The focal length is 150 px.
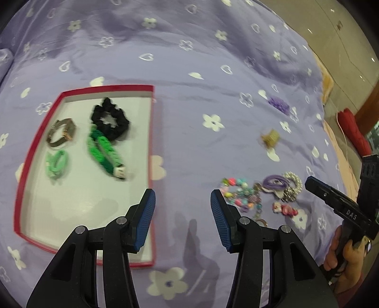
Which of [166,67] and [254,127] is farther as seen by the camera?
[166,67]

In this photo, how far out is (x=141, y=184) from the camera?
18.2 cm

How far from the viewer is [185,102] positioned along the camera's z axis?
11.14 inches

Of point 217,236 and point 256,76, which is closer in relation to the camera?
point 217,236

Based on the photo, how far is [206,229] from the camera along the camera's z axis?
0.542 feet

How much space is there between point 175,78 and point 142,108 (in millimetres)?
122

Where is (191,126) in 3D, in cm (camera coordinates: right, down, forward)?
(1.6, -5.1, 25.5)

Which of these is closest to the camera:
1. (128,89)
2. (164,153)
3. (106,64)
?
(164,153)

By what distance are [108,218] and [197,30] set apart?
55.3 centimetres

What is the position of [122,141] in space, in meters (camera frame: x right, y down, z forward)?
(-0.094, -0.022, 0.213)

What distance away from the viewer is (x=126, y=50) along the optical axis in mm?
310

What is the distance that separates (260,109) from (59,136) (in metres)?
0.461

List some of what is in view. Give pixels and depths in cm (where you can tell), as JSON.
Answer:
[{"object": "watch", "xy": [62, 132]}, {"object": "light green tie", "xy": [56, 164]}, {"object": "green braided band", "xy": [104, 154]}, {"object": "black scrunchie", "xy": [110, 119], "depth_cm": 22.5}, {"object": "red-rimmed tray", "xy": [151, 132]}, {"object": "coloured bead string", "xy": [239, 192]}]

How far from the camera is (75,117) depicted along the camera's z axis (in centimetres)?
21.8

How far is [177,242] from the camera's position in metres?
0.151

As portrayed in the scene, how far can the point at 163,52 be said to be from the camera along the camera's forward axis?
339mm

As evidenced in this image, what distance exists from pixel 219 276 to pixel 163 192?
13.0 cm

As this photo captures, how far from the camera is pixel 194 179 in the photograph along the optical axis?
7.98 inches
